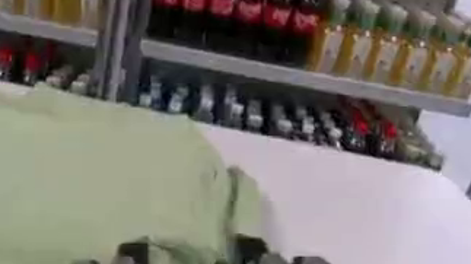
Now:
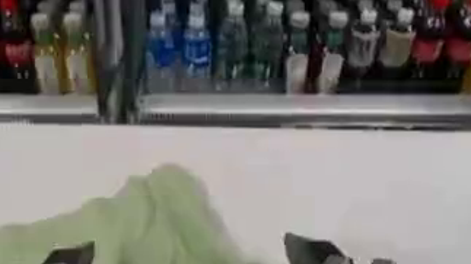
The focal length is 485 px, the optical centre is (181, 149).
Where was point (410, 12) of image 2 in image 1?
[340, 131]
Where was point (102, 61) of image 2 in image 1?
hidden
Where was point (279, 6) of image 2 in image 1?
[240, 107]
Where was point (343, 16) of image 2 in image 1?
[288, 124]
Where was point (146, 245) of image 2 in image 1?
[120, 147]
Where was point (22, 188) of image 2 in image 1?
[56, 118]
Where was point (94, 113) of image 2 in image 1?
hidden
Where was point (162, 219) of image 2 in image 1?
[130, 141]
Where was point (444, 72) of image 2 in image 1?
hidden
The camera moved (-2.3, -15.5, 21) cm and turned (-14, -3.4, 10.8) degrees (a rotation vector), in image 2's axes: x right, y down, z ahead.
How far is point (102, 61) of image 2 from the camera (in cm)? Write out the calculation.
Match in image 1: hidden, so can't triangulate
Estimated depth ≈ 99.1 cm
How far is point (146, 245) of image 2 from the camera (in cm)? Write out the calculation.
Match in image 1: (120, 147)
Lens distortion: small
Without the rotation = (120, 147) rotated by (14, 3.4, -10.8) degrees = (137, 36)
Shift in y = 36 − 245 = -209 px
Pixels from centre = 36 − 149 = -113 px
Depth = (focal length × move down − pixels from centre × move ahead) ÷ shift = (485 × (-15.5) − (-113) × 21) ÷ (-209) = (-7517.5 − (-2373)) ÷ (-209) = -5144.5 ÷ (-209) = 24.6 cm
